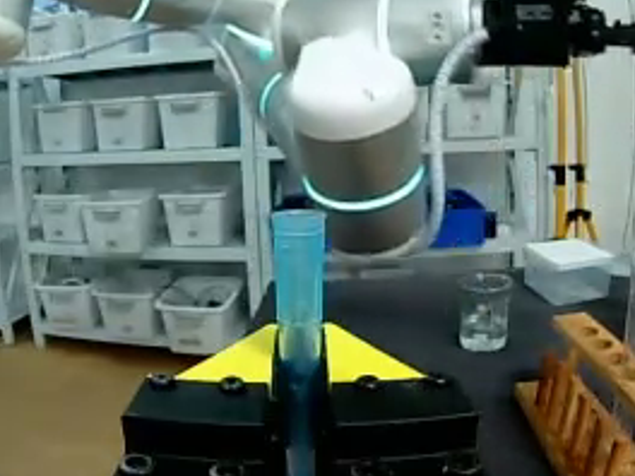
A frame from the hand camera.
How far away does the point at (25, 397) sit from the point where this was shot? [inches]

69.9 in, roughly.

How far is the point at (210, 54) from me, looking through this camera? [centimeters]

194.3 cm.

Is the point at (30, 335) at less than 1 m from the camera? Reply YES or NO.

NO

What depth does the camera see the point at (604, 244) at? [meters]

Around 2.506 m.

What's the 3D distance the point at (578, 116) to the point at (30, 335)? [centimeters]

Around 293.1 cm, point to point.

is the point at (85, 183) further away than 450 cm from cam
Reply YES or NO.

NO

